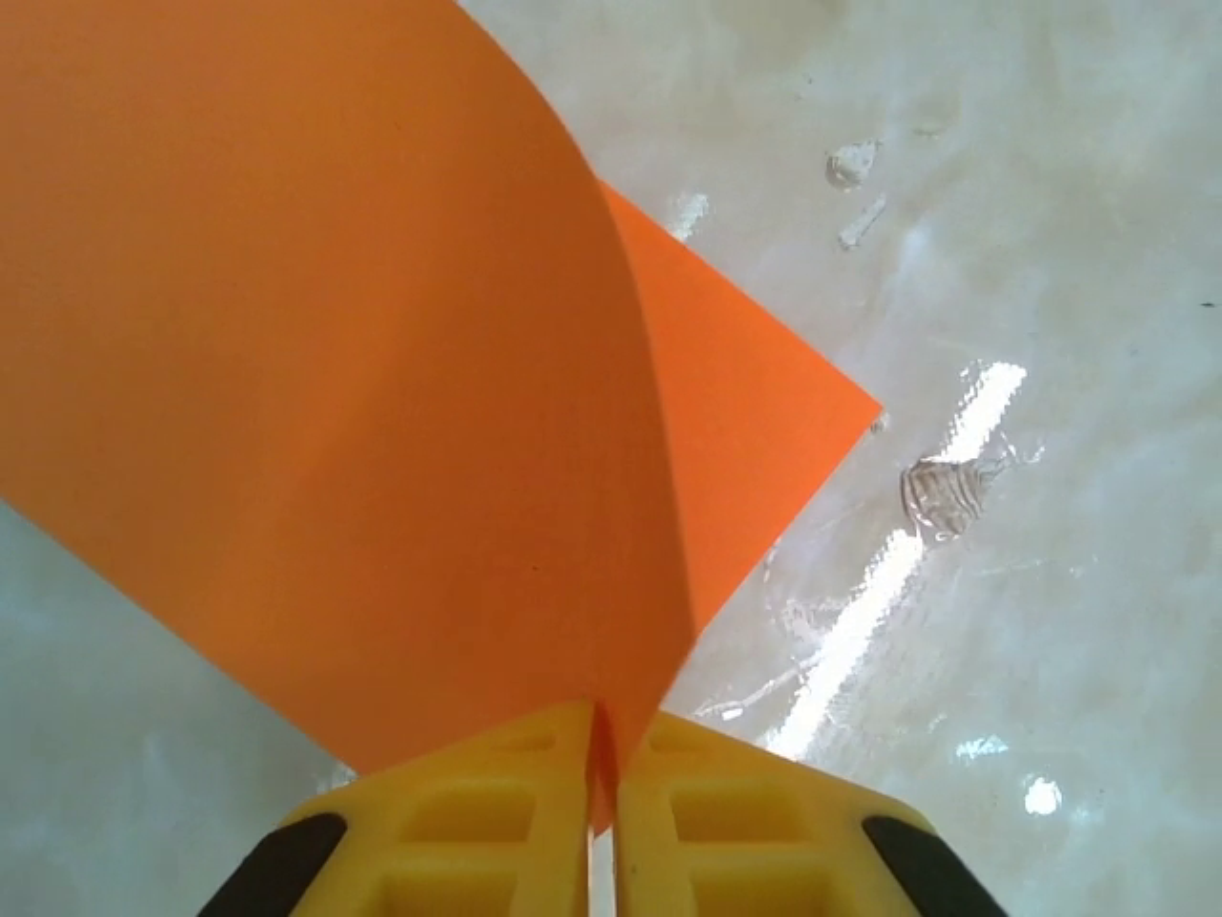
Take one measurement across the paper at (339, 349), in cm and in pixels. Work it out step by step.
Actual size ≈ 10.0 cm
Edges: (142, 604), (537, 94)
Size in pixels = √((537 − 142)² + (604 − 94)²) = 645 px
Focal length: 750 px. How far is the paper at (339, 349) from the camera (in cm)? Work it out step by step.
Distance = focal length × actual size ÷ size in pixels = 750 × 10.0 ÷ 645 = 11.6 cm
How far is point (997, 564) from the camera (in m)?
0.13
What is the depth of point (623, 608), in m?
0.12
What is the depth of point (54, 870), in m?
0.12
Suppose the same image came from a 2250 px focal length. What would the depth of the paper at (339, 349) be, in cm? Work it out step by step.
Distance = focal length × actual size ÷ size in pixels = 2250 × 10.0 ÷ 645 = 34.9 cm
